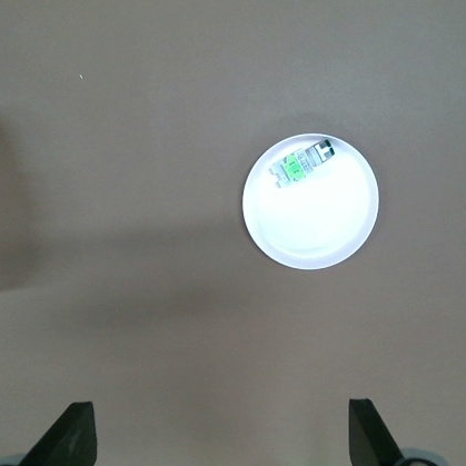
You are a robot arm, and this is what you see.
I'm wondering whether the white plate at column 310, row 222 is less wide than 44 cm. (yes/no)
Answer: Yes
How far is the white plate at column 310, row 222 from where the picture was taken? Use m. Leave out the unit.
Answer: 0.604
